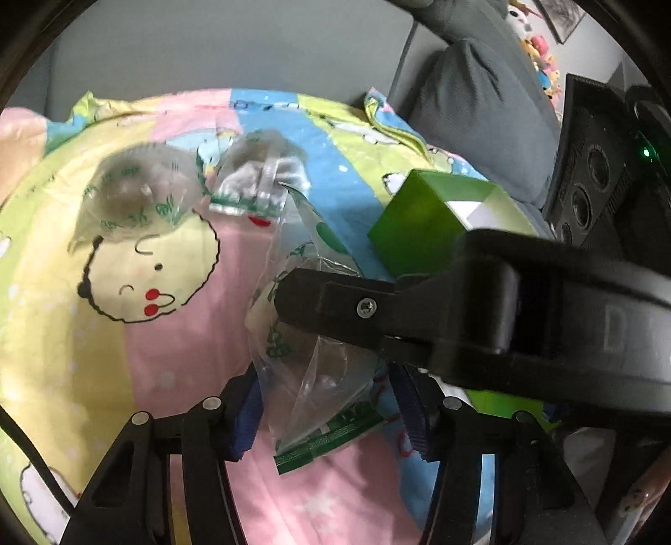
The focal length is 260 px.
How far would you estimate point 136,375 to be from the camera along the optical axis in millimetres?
101

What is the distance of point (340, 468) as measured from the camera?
4.38 inches

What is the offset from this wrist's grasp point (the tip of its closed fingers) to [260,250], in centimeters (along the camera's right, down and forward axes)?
(-5.0, -6.0, 4.1)

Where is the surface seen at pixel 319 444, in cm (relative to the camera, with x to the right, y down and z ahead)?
(-0.6, 7.2, 10.2)

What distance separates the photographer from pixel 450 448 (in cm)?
5.6

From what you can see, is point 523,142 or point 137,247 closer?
point 137,247

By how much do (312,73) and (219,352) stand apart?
19.87 inches

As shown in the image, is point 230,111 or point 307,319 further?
point 230,111

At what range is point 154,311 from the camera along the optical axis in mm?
123

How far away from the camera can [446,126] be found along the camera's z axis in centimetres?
43.5

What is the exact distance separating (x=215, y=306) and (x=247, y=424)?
0.262 ft

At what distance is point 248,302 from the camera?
0.148 meters

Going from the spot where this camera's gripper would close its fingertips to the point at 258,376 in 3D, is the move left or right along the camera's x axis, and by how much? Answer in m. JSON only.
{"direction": "left", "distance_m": 0.030}

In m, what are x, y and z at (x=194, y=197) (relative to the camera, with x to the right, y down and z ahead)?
(-0.087, -0.056, 0.140)

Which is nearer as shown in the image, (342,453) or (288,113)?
(342,453)

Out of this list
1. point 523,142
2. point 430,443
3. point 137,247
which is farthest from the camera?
point 523,142

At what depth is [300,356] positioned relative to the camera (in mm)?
97

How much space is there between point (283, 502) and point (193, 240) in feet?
0.549

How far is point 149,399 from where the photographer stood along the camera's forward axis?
97 millimetres

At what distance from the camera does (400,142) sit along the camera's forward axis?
40.8 cm

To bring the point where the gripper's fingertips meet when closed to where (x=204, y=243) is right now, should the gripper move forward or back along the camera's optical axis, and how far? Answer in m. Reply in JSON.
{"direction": "forward", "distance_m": 0.028}

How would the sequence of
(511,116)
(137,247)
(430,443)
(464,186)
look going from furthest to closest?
(511,116), (464,186), (137,247), (430,443)

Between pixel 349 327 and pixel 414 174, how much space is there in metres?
0.130

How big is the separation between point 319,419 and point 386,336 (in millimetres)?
57

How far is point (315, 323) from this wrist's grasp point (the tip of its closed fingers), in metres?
0.061

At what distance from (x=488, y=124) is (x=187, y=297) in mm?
616

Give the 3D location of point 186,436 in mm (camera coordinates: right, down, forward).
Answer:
(-43, 44, 58)
